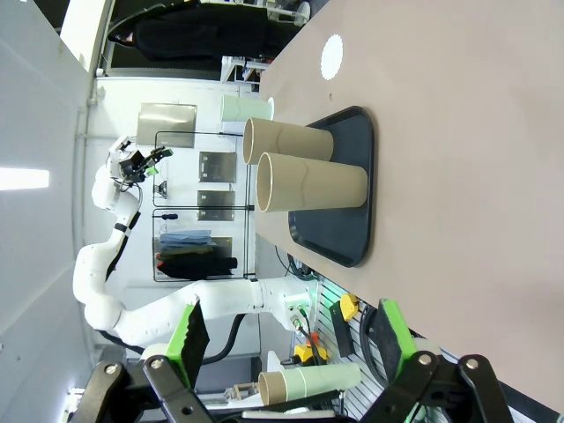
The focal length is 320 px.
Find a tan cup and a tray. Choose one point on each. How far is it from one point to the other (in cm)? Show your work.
Tan cup: at (265, 136), depth ≈ 55.2 cm
Tray: at (336, 233), depth ≈ 57.7 cm
Offset in the image plane ≈ 21.4 cm
Depth offset = 57.7 - 55.2 = 2.5 cm
Straight-line distance = sqrt(offset in the image plane^2 + depth offset^2) = sqrt(21.4^2 + 2.5^2) = 21.5 cm
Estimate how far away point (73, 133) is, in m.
3.411
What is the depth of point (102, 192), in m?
0.931
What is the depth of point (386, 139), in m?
0.433
